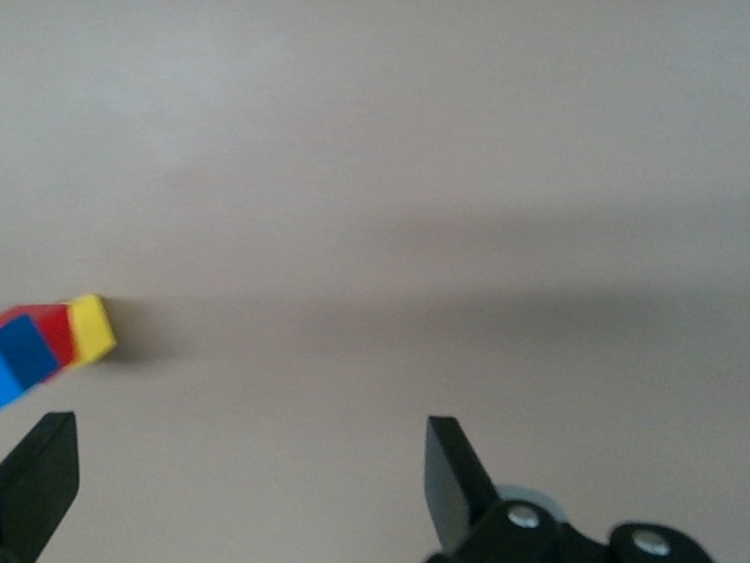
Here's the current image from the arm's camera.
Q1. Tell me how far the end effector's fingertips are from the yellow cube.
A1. 38.5 centimeters

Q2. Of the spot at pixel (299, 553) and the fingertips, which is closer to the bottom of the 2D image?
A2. the spot at pixel (299, 553)

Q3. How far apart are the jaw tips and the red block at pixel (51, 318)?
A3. 34.7 centimeters

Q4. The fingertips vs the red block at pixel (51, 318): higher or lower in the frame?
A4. lower

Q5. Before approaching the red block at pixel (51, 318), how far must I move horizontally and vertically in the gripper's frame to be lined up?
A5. left: 17.8 centimeters; down: 5.5 centimeters

